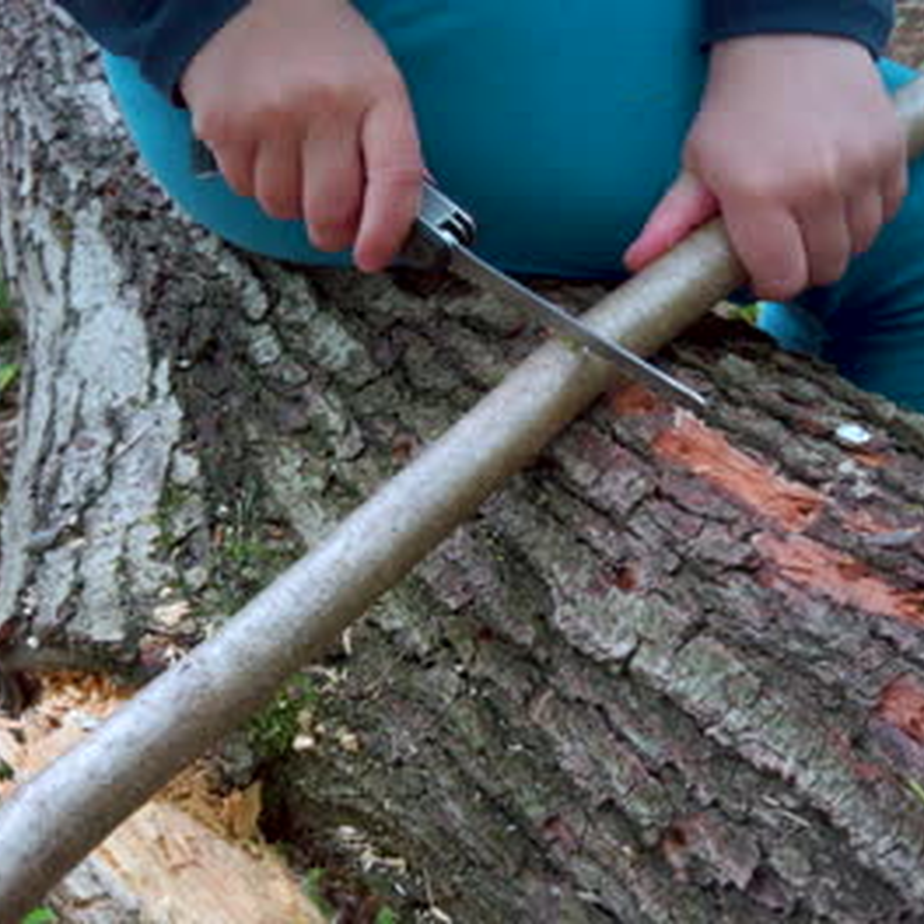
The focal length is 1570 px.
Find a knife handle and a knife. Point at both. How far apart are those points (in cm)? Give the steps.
Knife handle: pixel (425, 229), depth ≈ 46.5 cm
Knife: pixel (456, 253), depth ≈ 46.8 cm
Gap across the image ≈ 1.1 cm
Depth gap = 46.8 − 46.5 = 0.3 cm
Straight-line distance = √(gap across the image² + depth gap²) = √(1.1² + 0.3²) = 1.1 cm
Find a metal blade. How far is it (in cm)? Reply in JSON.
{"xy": [575, 330], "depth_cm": 47.0}
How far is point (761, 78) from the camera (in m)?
0.473
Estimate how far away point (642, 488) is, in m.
0.473
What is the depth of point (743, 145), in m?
0.467
